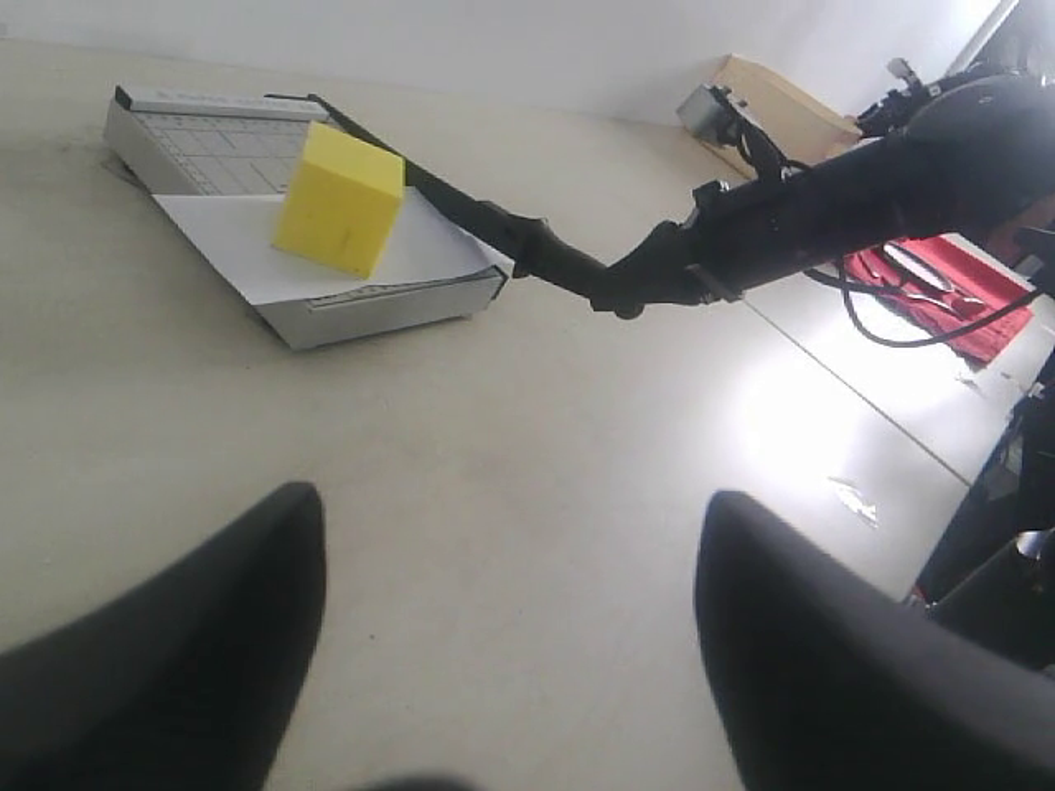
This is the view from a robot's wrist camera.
1. Can you estimate how wide the bright yellow matte cube located at <342, 205> actually is?
(A) 11 centimeters
(B) 6 centimeters
B
